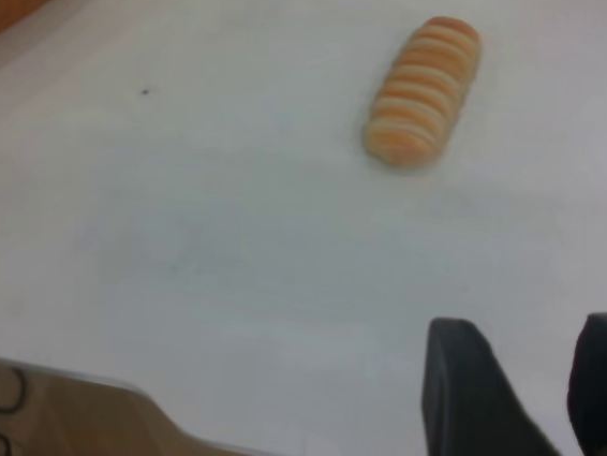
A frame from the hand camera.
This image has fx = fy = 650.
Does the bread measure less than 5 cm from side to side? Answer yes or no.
no
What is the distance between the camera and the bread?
about 49.1 cm
